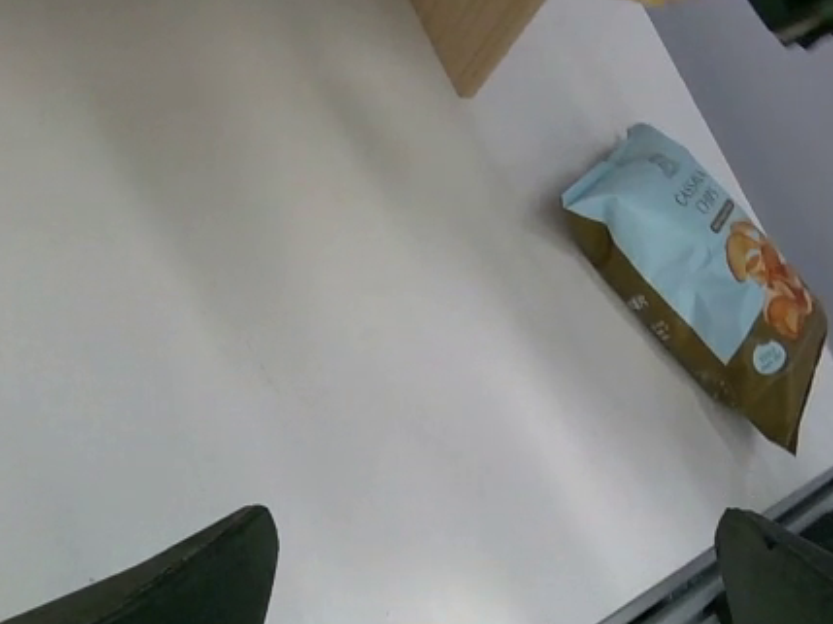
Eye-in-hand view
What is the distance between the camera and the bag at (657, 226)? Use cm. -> About 56.8 centimeters
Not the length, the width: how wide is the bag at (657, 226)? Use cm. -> About 12.3 centimeters
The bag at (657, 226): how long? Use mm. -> About 249 millimeters
